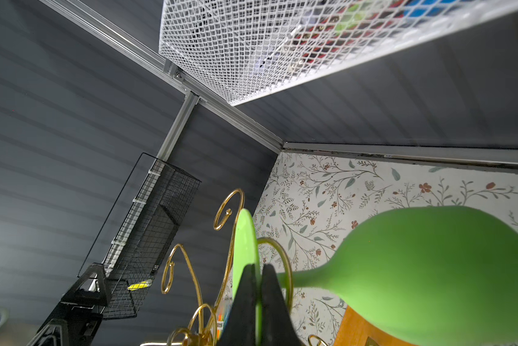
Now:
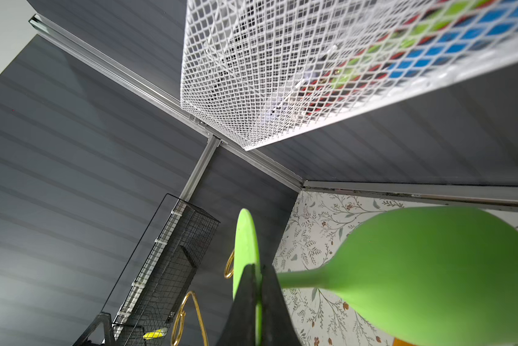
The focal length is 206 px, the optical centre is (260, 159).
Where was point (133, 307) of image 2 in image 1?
[114, 263]
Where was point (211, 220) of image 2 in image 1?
[190, 180]
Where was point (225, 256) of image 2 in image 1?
[208, 213]
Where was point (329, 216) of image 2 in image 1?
[307, 176]
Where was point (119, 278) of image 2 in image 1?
[97, 237]
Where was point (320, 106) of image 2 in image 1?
[322, 53]
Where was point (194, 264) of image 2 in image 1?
[176, 221]
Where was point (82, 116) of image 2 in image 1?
[31, 61]
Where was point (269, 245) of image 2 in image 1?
[249, 203]
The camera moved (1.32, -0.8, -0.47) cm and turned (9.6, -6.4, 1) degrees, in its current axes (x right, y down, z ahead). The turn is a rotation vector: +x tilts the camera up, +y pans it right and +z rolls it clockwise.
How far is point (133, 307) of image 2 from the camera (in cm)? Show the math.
Match in image 1: (114, 263)
Lens distortion: small, but non-square pixels can throw off triangulation
Depth by eye ~ 59.9 cm
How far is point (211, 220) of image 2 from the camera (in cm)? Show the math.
Match in image 1: (190, 180)
Lens distortion: small
Corrected for the turn = (190, 180) rotated by (-9.6, 6.4, -1) degrees = (214, 216)
Shift in y = 216 - 220 = -4 px, too small to triangulate
Depth by eye ~ 70.8 cm
